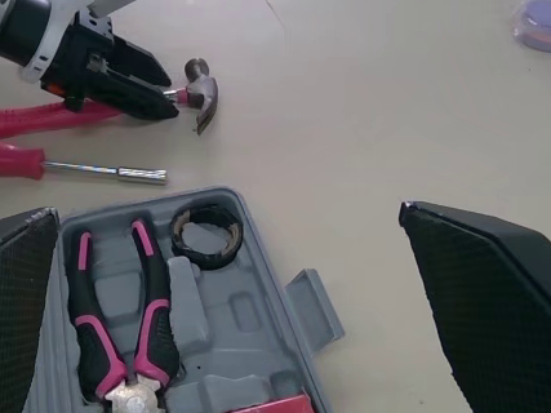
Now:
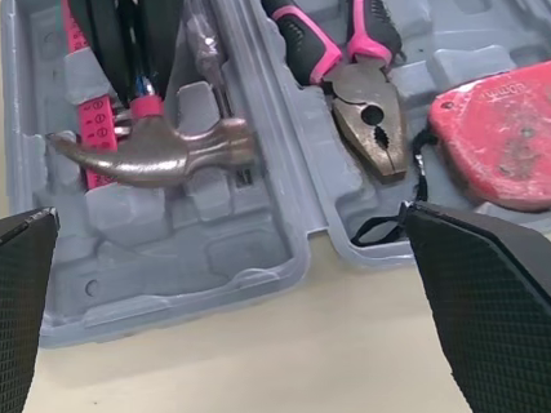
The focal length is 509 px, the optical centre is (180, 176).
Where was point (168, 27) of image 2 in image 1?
out of view
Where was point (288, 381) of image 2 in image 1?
out of view
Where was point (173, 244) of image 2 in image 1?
out of view
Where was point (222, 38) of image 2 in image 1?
hidden
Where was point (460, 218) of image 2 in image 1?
on the gripper
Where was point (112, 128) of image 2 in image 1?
out of view
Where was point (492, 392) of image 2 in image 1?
on the gripper
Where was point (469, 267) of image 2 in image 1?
on the gripper
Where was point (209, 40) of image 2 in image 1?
hidden
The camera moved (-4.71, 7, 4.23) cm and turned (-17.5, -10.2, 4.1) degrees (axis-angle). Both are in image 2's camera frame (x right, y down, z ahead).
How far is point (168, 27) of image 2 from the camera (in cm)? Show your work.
Same point in image 1: out of view, so can't triangulate
Depth by eye ~ 18.7 cm
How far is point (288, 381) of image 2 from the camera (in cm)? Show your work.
Same point in image 1: out of view, so can't triangulate
Depth by eye ~ 19.7 cm
